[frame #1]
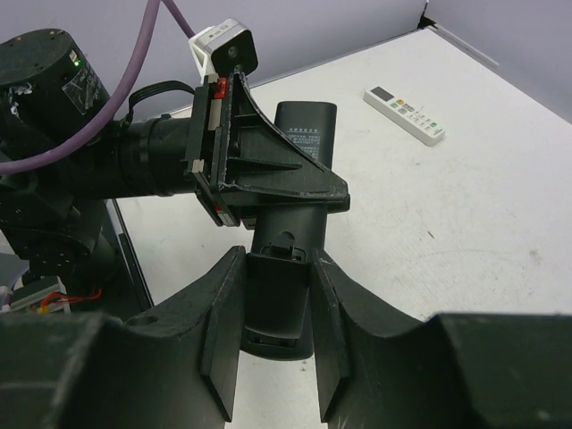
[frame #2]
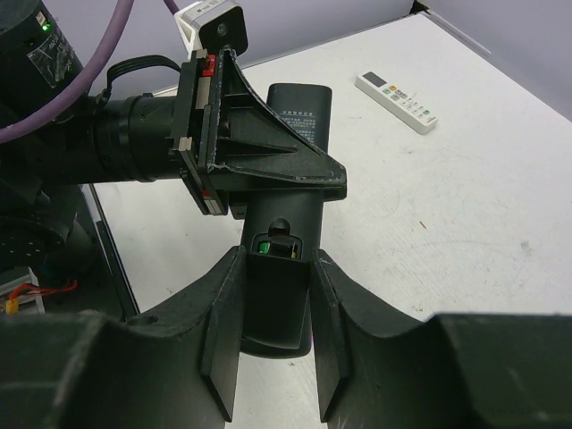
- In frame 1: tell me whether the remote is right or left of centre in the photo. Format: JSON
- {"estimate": "right"}
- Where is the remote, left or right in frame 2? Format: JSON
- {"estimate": "right"}
